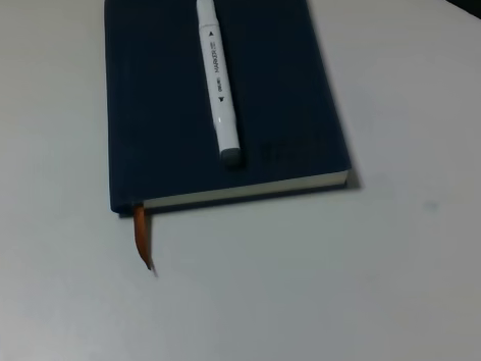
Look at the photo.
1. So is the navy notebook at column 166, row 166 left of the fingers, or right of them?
Looks like left.
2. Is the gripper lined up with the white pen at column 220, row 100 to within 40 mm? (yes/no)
Yes.
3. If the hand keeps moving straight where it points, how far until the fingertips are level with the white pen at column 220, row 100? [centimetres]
Estimated 29.9 cm.
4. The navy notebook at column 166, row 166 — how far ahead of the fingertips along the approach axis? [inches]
10.8 in from the fingertips.
